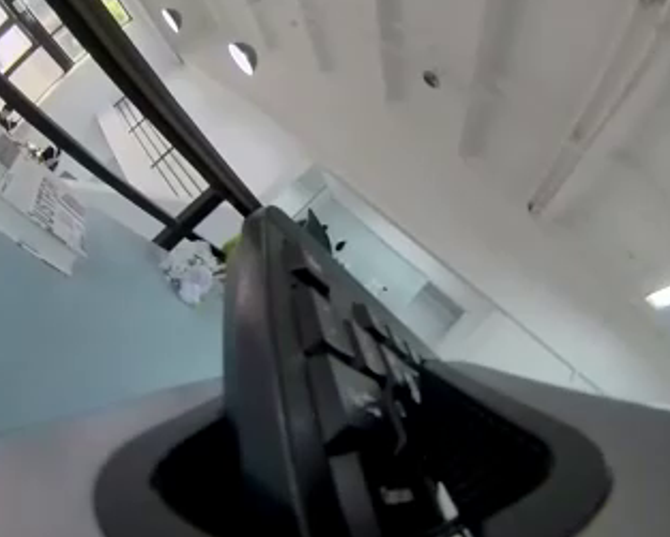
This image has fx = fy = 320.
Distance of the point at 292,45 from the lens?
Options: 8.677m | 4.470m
4.470m

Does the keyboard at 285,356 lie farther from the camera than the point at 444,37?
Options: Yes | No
No

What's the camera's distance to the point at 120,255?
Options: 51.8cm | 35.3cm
51.8cm

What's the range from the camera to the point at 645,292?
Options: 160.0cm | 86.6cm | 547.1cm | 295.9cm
295.9cm

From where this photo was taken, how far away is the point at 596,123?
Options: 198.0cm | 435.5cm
198.0cm

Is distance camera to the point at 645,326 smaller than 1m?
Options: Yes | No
No

